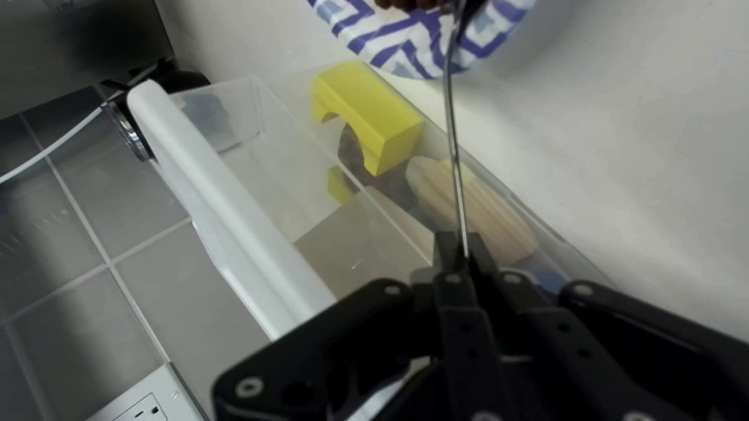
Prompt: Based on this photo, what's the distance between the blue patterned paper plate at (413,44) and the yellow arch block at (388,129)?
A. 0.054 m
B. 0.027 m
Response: A

